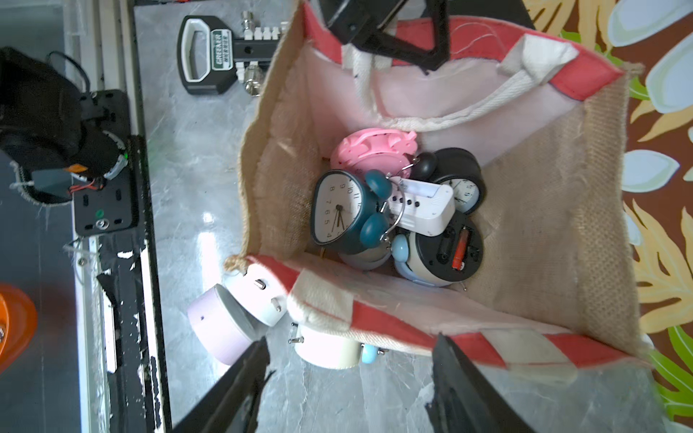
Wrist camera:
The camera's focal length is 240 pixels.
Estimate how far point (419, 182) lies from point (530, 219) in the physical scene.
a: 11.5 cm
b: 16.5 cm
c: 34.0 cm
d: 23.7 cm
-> a
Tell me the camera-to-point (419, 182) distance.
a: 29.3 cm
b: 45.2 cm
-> a
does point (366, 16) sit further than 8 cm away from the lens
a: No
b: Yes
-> b
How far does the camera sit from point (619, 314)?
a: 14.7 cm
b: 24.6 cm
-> a
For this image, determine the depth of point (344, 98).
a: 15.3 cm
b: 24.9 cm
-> b
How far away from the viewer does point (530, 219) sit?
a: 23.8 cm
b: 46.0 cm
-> a
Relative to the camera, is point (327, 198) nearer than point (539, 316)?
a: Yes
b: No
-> b
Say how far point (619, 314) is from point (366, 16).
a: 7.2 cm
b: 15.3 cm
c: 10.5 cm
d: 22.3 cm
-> d
